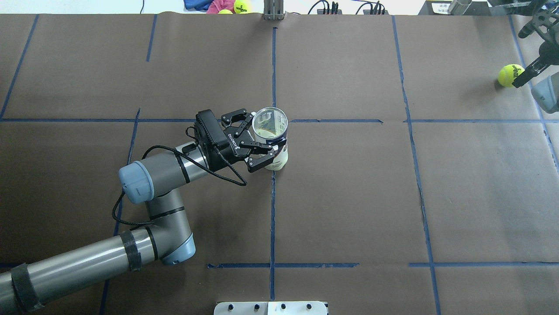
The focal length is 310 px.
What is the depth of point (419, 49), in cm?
98.7
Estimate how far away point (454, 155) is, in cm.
86.1
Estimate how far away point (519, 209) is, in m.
0.81
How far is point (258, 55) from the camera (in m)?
0.98
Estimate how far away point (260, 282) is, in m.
0.74
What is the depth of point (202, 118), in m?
0.56
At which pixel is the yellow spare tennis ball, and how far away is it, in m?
(240, 6), 1.120 m
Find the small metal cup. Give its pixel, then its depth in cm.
(456, 7), 107.8 cm
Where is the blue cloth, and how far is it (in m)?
(199, 5), 1.174 m
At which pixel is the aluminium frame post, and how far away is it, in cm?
(273, 9), 98.9 cm
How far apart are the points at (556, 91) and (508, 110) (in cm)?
28.0
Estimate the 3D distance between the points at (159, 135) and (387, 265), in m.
0.71
